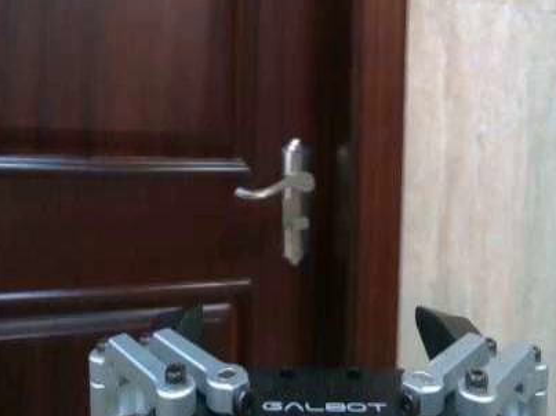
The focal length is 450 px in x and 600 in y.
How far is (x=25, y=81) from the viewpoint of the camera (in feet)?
2.011

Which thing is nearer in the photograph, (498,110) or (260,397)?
(260,397)

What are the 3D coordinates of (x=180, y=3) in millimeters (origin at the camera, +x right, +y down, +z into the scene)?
(-144, -229, 658)

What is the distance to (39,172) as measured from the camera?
2.054 feet

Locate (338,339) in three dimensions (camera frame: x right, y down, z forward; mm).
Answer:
(94, 148, 691)

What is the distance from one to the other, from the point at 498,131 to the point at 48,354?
0.723 m

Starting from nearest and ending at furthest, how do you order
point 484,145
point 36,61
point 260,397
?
point 260,397 < point 36,61 < point 484,145

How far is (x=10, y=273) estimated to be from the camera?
629 mm

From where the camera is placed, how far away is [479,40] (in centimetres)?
68.7

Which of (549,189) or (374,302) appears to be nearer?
(374,302)

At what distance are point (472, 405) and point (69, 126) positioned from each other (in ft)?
2.047

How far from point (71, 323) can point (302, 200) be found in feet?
1.195

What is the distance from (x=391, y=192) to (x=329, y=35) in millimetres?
217

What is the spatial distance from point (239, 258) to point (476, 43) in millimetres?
450

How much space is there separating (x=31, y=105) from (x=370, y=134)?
469mm

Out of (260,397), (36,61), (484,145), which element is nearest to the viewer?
(260,397)

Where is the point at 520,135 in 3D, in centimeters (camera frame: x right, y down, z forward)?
(39.9, -8.9, 72.0)

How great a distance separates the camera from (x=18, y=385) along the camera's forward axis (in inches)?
25.39

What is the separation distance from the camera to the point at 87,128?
2.099 ft

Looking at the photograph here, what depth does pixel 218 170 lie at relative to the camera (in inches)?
27.27

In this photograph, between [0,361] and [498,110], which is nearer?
[0,361]

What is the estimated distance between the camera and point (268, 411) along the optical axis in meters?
0.142

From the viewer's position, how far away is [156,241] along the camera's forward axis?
26.68 inches
